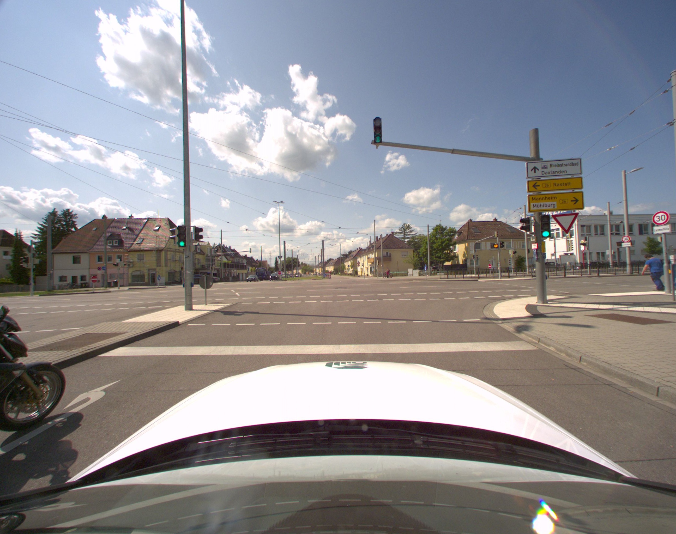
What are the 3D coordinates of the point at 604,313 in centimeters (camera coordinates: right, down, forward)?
(719, 130, 693)

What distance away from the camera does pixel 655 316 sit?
6.39m

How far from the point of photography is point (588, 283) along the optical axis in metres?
15.8

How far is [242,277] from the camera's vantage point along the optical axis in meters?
69.4

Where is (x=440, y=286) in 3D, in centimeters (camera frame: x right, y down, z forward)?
(610, 133, 1585)

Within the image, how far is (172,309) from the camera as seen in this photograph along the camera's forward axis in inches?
383

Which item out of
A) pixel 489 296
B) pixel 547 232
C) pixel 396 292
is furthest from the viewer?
pixel 547 232

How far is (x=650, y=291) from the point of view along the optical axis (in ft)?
37.4

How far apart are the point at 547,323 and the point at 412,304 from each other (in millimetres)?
4390

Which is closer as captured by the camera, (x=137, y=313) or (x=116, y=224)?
(x=137, y=313)

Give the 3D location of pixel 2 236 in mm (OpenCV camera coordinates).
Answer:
(-62327, -5281, 46398)

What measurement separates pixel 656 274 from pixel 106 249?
6361 cm

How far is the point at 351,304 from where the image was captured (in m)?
10.0

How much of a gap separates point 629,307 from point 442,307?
5.24 meters

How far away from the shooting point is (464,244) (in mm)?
45853

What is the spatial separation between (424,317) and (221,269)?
54.7m

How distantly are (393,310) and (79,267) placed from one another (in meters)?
58.2

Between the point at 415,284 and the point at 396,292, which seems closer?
the point at 396,292

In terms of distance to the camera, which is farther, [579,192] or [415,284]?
[415,284]

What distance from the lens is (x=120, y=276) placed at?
4372 centimetres

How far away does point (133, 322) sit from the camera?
6.95 meters

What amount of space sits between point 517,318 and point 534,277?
712 inches

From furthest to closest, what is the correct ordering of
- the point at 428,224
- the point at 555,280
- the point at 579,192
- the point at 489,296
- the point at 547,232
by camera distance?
the point at 547,232, the point at 428,224, the point at 555,280, the point at 489,296, the point at 579,192
